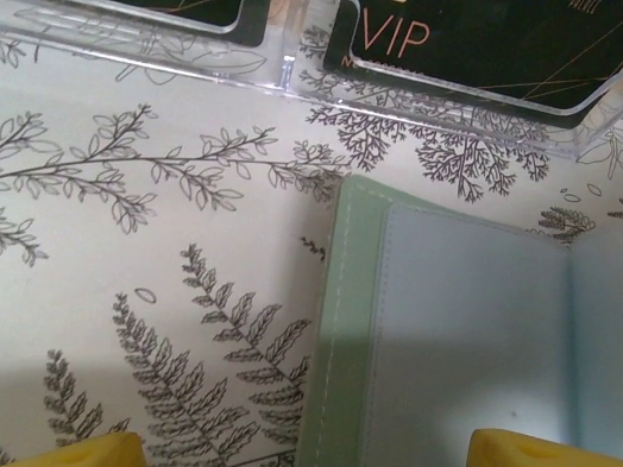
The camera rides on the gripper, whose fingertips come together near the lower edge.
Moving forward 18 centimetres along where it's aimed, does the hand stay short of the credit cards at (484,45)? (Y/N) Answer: N
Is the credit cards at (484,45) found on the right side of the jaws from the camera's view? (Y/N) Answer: Y
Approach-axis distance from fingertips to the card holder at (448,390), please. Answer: 18 millimetres
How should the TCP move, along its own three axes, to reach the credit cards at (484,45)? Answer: Right: 49 millimetres, then up: 75 millimetres, then forward: 73 millimetres
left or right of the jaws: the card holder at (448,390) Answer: Right
